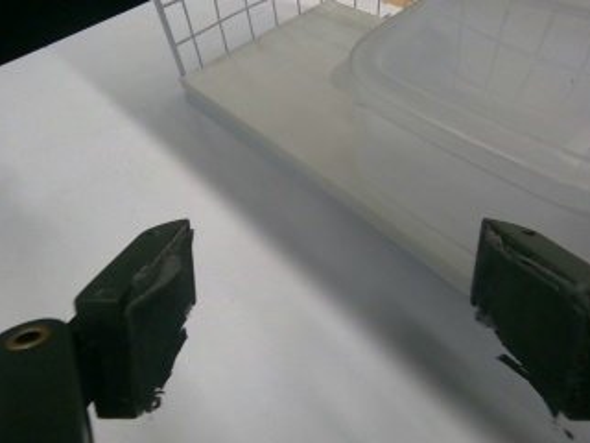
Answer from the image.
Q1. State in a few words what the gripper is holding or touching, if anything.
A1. Nothing, the jaws are empty

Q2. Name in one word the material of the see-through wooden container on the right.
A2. Plastic

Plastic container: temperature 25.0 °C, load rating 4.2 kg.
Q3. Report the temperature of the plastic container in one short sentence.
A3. The plastic container's temperature is 25.0 °C.

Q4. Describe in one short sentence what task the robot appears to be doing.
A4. The open gripper seems to be moving above a pale surface near a plastic container, but the exact task isn't clear.

Q5. Compute the depth of the tub @ (546, 119) in camera coordinates. I need it in cm. Number only.
A5. 22.2

